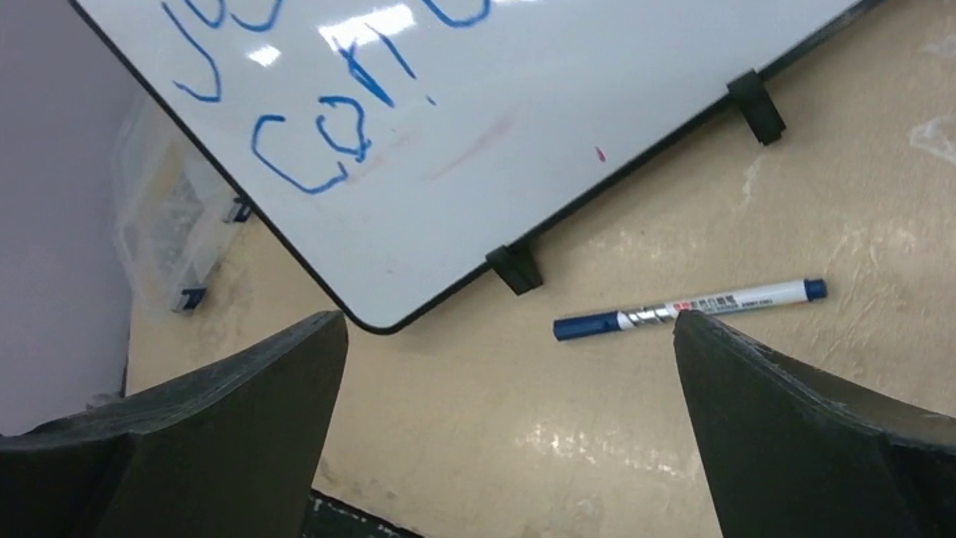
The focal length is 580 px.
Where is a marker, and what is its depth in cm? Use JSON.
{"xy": [802, 291], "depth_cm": 25.6}
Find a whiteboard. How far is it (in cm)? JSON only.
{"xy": [418, 60], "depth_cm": 29.3}
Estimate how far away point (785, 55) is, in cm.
24.4
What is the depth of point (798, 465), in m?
0.081
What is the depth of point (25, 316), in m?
0.627
